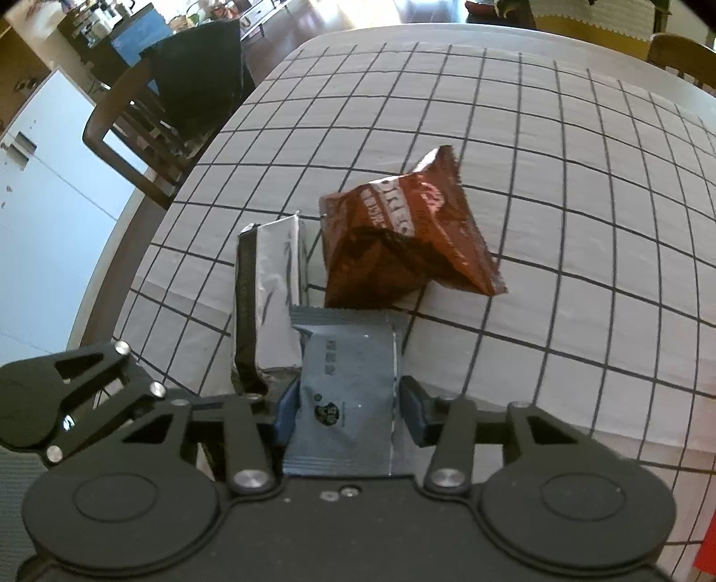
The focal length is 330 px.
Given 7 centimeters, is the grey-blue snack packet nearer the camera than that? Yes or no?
no
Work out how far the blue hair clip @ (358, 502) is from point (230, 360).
blue hair clip not visible
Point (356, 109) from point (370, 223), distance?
18.3 centimeters
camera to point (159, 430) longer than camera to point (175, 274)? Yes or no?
no
